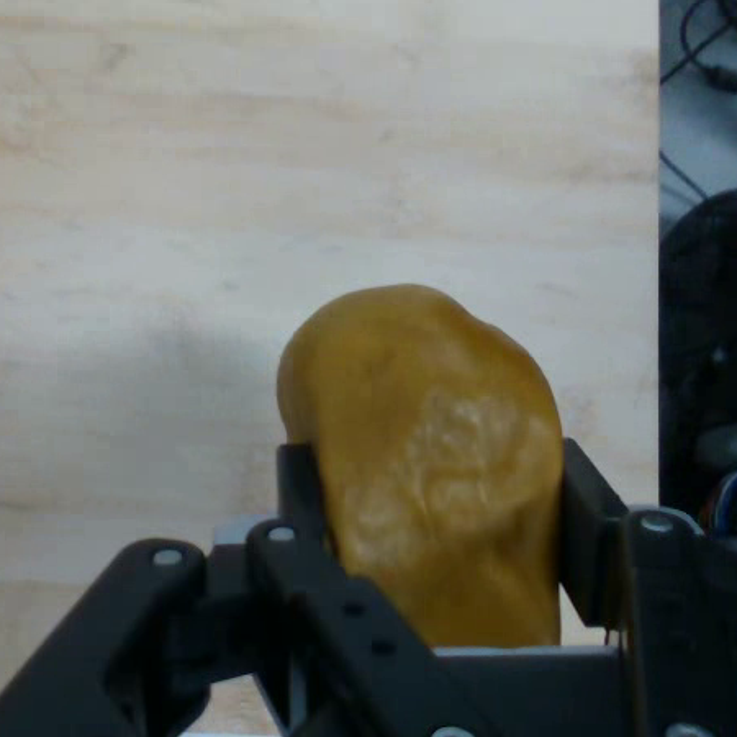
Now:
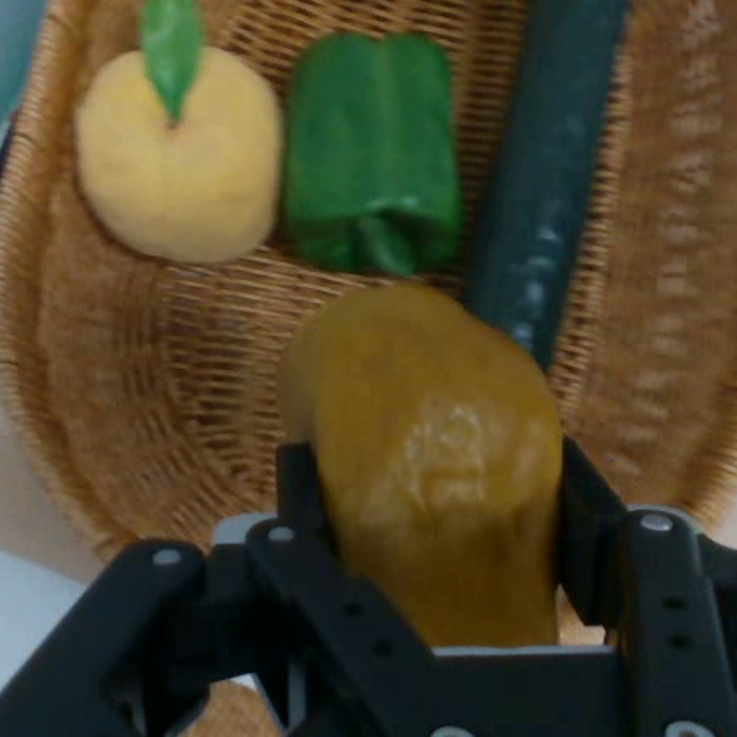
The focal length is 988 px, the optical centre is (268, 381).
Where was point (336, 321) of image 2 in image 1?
moved
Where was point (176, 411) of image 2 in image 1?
out of view
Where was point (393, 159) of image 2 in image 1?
out of view
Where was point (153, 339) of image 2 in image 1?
out of view
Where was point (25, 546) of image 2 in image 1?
out of view
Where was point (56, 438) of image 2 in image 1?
out of view
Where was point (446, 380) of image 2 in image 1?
moved
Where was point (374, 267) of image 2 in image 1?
out of view
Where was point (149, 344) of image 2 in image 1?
out of view
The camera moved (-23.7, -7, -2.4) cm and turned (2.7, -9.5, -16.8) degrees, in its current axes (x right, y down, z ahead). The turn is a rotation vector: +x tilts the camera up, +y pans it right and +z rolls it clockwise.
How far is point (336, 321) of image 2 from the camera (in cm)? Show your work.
Same point in image 1: it moved, so can't triangulate
Estimated depth ≈ 20.1 cm
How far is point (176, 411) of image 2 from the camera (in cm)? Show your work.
Same point in image 1: out of view, so can't triangulate
Estimated depth ≈ 39.5 cm
